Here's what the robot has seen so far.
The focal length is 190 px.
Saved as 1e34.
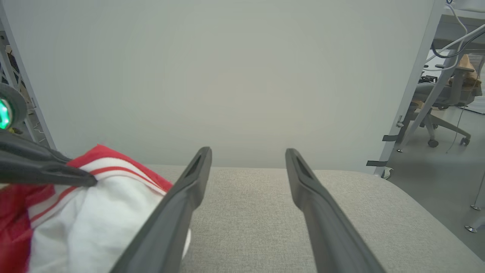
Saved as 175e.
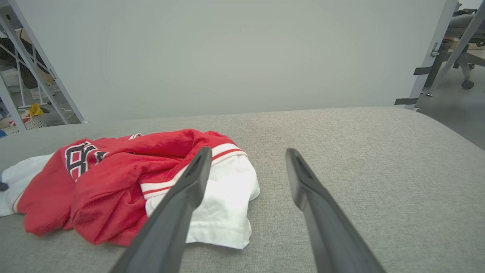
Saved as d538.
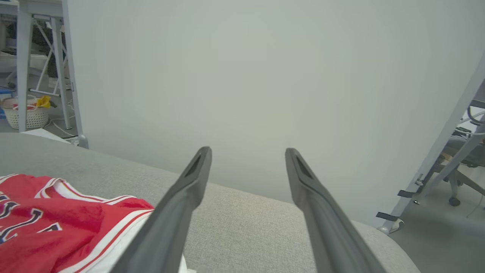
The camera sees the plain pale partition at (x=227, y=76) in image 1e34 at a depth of 52.2 cm.
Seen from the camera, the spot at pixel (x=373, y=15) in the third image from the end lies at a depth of 43.4 cm.
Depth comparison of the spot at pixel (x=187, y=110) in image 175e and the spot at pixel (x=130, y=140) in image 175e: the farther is the spot at pixel (x=187, y=110) in image 175e.
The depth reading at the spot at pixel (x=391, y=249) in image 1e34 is 24.0 cm.
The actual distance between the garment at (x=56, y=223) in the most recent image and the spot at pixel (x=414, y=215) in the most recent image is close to 169.1 cm.
